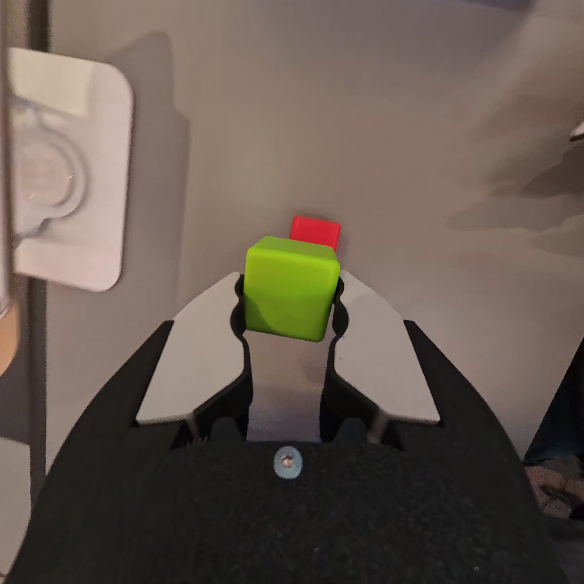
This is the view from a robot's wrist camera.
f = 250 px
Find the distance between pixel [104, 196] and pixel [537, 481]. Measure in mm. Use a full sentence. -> As the crow flies, pixel [104, 196] to pixel [537, 481] is 1756 mm.
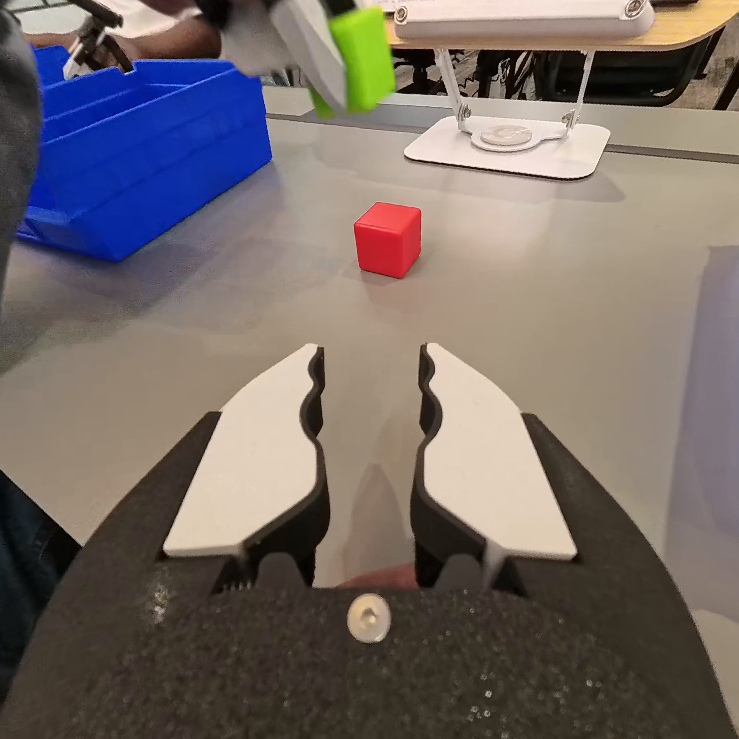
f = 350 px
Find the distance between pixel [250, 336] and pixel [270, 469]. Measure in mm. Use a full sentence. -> As the crow flies, pixel [250, 336] to pixel [270, 469] is 204 mm.
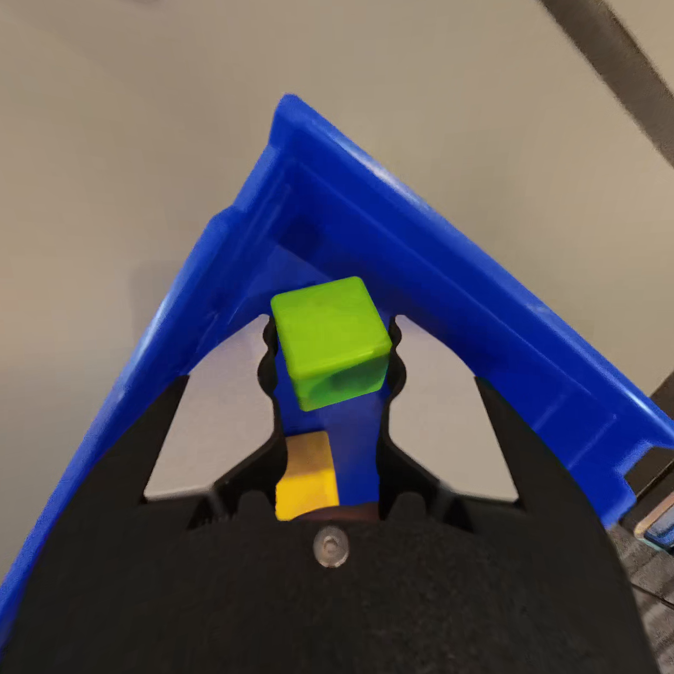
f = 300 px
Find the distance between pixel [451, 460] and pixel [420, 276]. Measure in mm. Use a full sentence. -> As the crow flies, pixel [451, 460] to pixel [420, 276] is 93 mm.
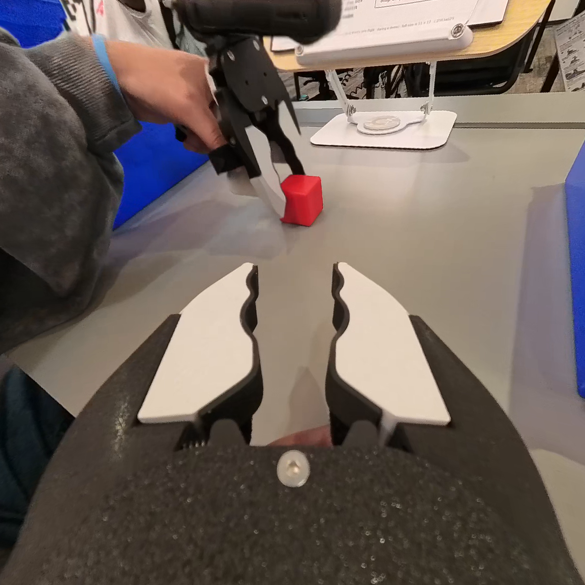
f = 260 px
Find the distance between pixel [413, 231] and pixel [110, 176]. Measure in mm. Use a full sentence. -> As the crow flies, pixel [413, 231] to pixel [110, 176] is 315 mm.
